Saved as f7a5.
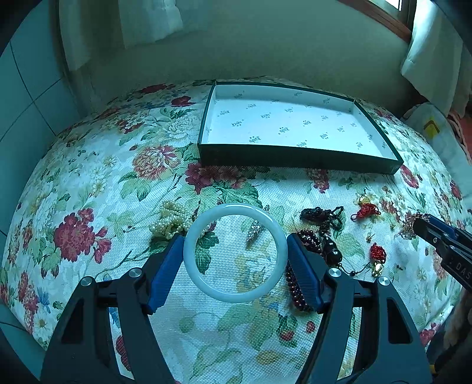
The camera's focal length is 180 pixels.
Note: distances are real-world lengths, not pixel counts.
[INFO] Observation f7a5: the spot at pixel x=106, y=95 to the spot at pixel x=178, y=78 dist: 11.9 in
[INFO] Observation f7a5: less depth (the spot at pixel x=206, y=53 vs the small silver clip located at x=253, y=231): the small silver clip located at x=253, y=231
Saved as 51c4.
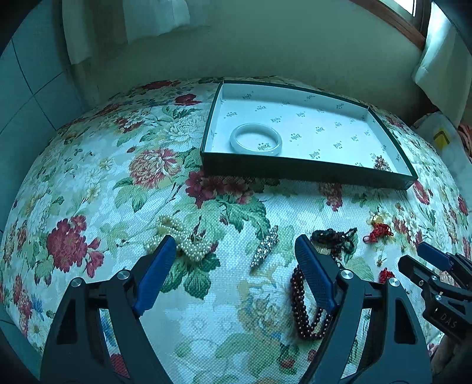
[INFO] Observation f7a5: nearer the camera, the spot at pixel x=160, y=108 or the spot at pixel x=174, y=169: the spot at pixel x=174, y=169
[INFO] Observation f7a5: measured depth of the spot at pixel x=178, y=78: 19.1 in
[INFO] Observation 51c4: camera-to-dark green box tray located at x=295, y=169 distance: 7.5 in
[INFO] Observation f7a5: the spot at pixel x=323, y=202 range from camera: 7.9 in
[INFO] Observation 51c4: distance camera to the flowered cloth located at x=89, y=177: 7.9 in
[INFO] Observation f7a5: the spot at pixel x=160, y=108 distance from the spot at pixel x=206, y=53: 11.3 in
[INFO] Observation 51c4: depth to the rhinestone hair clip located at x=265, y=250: 6.0 in
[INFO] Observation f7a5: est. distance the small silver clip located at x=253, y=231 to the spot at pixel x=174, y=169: 5.1 in
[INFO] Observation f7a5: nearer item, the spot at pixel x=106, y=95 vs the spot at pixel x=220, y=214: the spot at pixel x=220, y=214
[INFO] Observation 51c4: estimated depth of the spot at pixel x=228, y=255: 6.1 in
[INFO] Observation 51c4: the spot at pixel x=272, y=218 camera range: 7.0 in
